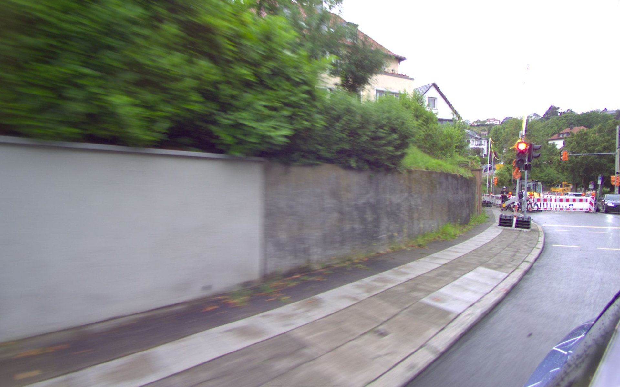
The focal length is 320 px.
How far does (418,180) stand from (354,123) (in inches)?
131

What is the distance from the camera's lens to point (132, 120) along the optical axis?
3.19m

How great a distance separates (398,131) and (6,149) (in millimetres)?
6064

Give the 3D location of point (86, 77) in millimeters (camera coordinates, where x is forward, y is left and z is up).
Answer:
(2878, 1970, 974)

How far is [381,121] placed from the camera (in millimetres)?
6111

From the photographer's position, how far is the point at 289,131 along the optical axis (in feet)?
14.6

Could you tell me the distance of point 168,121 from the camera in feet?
13.9

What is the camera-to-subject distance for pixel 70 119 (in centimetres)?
287

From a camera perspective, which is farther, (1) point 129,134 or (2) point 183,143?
(2) point 183,143

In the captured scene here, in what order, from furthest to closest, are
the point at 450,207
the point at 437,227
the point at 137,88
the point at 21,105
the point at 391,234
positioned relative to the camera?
1. the point at 450,207
2. the point at 437,227
3. the point at 391,234
4. the point at 137,88
5. the point at 21,105

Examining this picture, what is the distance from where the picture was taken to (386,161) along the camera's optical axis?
6.53 m

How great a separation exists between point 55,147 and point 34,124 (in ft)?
0.77

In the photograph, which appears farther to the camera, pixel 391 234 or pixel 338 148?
pixel 391 234

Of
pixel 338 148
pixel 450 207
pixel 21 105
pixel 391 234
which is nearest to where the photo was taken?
pixel 21 105

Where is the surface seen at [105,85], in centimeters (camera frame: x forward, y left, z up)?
(300, 187, 94)

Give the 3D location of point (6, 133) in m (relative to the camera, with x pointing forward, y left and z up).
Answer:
(2.89, 2.70, 0.49)

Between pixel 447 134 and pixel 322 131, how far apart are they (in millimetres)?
13123

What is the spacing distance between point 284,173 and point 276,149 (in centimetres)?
37

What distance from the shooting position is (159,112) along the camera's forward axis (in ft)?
11.6

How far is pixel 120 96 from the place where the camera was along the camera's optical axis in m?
2.92

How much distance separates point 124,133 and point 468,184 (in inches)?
491

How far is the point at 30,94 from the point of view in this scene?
8.71 ft

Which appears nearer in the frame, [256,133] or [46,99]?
[46,99]
